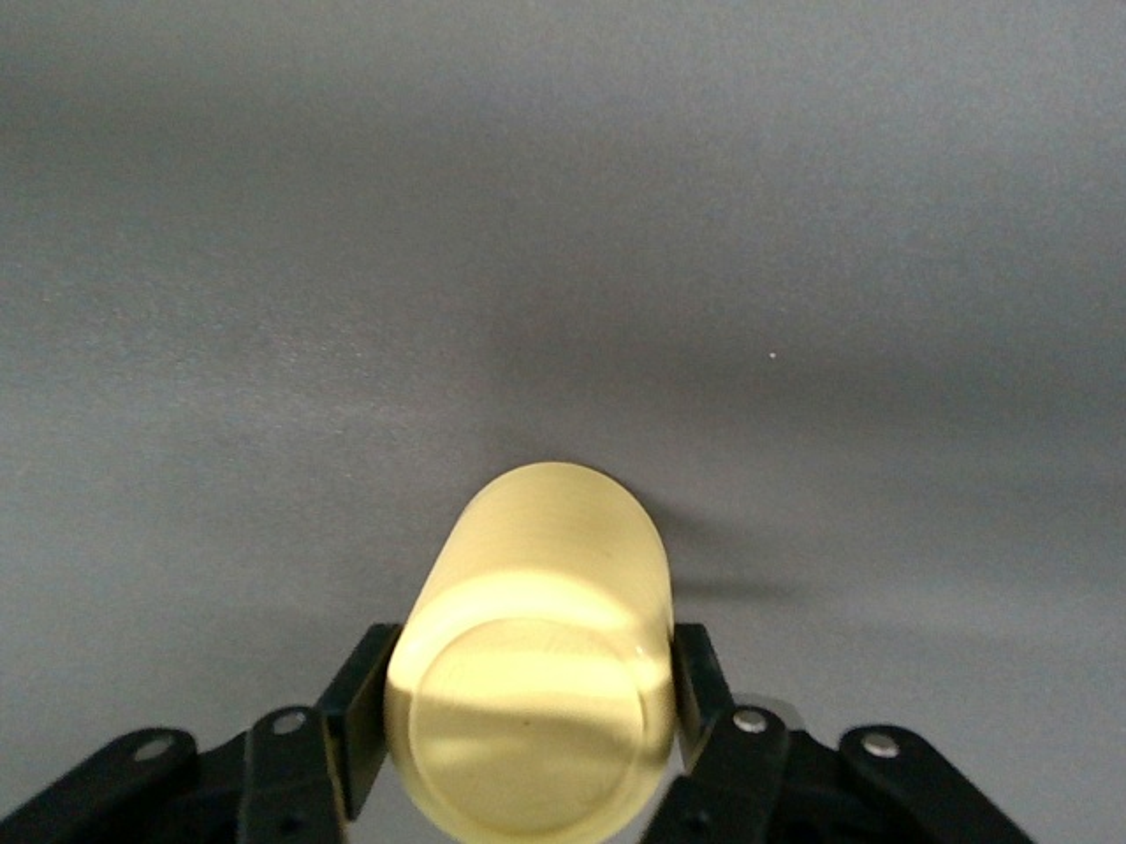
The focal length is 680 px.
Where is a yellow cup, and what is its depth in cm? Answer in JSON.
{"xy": [533, 711], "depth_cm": 12.7}
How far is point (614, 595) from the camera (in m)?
0.131
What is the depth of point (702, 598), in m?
0.213
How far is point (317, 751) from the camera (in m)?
0.105
